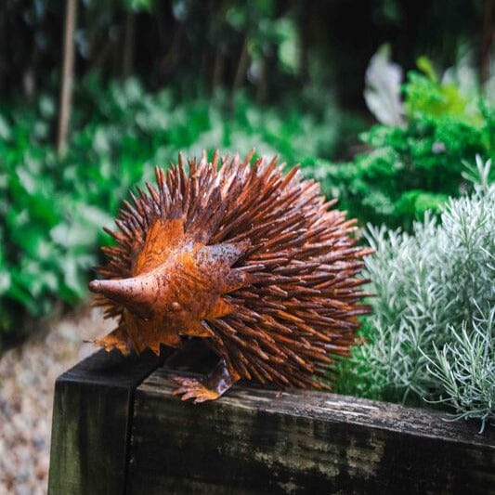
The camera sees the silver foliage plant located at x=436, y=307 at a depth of 41.3 inches.
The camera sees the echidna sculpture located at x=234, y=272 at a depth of 36.5 inches.
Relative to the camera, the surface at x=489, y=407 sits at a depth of 36.4 inches.
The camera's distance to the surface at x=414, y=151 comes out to 53.9 inches.
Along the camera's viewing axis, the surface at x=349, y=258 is 40.2 inches out.
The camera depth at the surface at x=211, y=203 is 37.4 inches.
